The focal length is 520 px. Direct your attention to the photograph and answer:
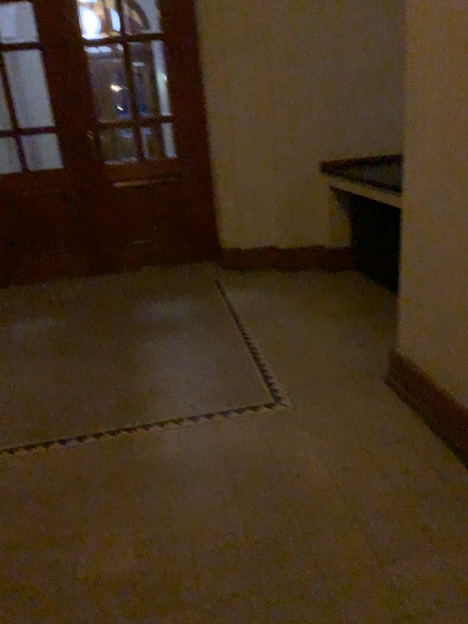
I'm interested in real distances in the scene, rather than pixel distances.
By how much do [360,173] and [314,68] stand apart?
951 millimetres

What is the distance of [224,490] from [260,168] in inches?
130

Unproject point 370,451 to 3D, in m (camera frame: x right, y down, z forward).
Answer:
(0.60, 0.64, 2.27)

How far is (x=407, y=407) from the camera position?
2.56m

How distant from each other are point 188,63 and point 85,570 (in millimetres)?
4446

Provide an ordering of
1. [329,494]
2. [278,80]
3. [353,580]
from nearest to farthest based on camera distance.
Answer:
1. [353,580]
2. [329,494]
3. [278,80]

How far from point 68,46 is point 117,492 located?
4.04 metres

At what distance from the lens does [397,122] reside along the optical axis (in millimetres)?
4500

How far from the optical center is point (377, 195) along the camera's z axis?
3955 millimetres

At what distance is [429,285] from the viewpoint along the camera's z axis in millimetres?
2316

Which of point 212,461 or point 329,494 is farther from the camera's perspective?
point 212,461

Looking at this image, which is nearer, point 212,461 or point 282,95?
point 212,461

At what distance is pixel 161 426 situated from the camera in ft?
8.57

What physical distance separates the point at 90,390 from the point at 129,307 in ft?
4.56

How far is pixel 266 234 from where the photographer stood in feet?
16.1

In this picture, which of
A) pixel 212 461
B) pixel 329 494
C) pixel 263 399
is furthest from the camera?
pixel 263 399

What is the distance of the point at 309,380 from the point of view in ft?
9.54

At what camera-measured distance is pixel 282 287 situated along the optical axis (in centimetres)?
447

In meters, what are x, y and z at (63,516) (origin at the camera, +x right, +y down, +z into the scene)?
(-0.67, 0.83, 2.05)

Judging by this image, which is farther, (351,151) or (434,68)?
(351,151)

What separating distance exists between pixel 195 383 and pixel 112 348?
2.73ft

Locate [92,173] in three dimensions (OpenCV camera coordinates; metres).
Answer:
(-1.34, -1.27, 4.98)

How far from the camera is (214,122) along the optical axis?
4.72 meters
